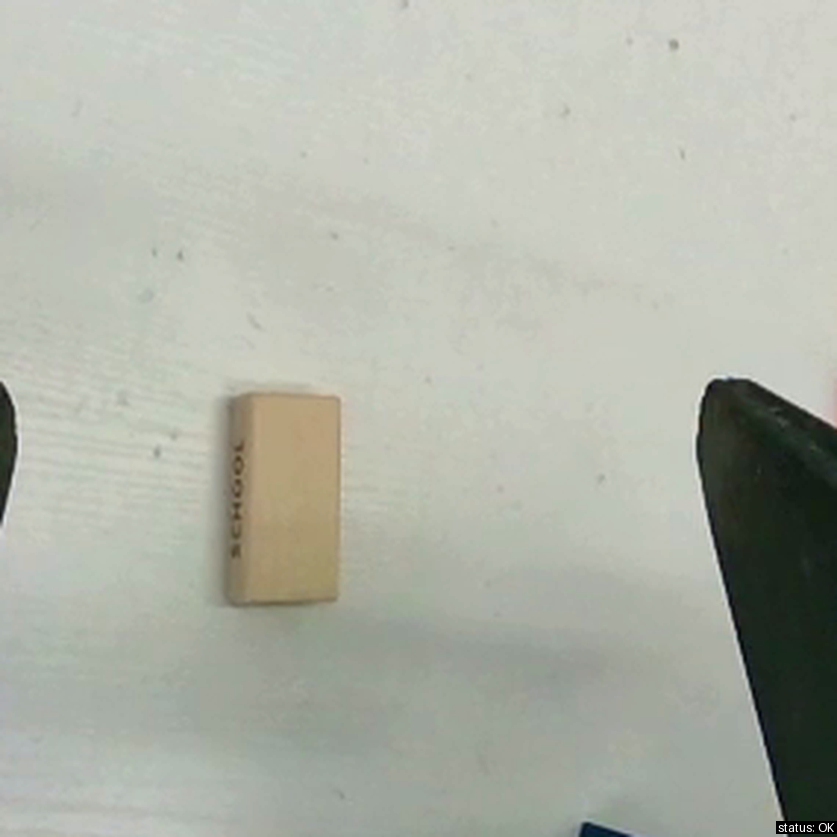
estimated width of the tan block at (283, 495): 3.3 centimeters
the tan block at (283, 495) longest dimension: 6.0 centimeters
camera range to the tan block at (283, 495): 32.8 centimeters
